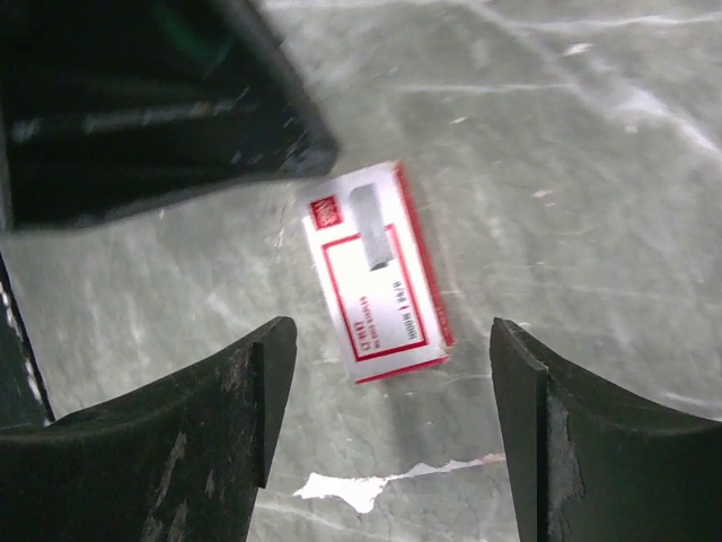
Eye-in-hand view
What's the length of the vector from the box at (375, 271) to the torn white paper scrap at (359, 491)? In centimeters, please. Round it. Spell it out.
nine centimetres
depth of the spot at pixel (235, 64)
In centimeters, please. Round it. Spell it out.
ten centimetres
How far away from the viewer does the box at (375, 271) sit? In centimeters, please. Round it. Spell it out.
seventeen centimetres
What's the distance to the torn white paper scrap at (359, 491) from the camera position? In centimeters, please. Round it. Spell it out.
twenty centimetres
is the spot at pixel (500, 483) closer than 8 centimetres to the camera
(yes/no)
no
